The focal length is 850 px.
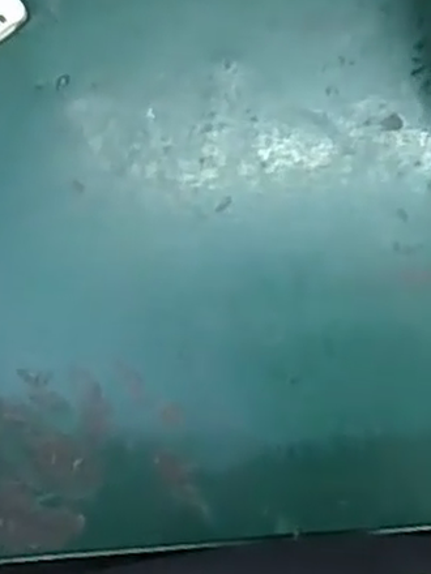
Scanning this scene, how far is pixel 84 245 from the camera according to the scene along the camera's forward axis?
1.107 feet

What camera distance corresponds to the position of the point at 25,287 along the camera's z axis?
33.9cm

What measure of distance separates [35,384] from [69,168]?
84mm

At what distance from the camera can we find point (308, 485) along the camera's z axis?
0.337 m

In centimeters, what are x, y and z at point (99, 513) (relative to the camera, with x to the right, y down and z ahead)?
(-4.3, 8.5, 34.1)

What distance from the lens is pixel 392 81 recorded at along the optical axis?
1.067 ft

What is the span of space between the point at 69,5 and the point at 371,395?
0.193 metres

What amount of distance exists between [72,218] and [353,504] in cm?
15.5

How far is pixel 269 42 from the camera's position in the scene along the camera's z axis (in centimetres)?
32.6

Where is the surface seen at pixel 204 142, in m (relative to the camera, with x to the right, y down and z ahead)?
(-0.004, -0.057, 0.330)

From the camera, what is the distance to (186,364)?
33.6cm

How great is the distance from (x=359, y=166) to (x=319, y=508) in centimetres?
13.2

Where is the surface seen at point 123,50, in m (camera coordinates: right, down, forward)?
(-0.037, -0.094, 0.330)

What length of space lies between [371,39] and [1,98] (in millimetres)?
147

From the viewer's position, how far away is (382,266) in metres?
0.331

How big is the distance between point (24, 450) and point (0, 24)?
16.5 centimetres

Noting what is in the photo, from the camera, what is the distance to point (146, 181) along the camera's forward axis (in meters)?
0.333

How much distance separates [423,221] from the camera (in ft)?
1.079
